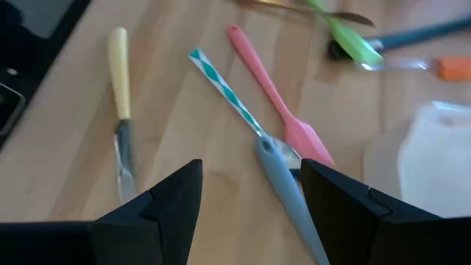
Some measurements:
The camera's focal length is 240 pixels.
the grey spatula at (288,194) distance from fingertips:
13.9 cm
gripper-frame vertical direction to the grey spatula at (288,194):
down
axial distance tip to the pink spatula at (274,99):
16.8 cm
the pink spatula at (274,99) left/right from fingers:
right by 3.3 cm
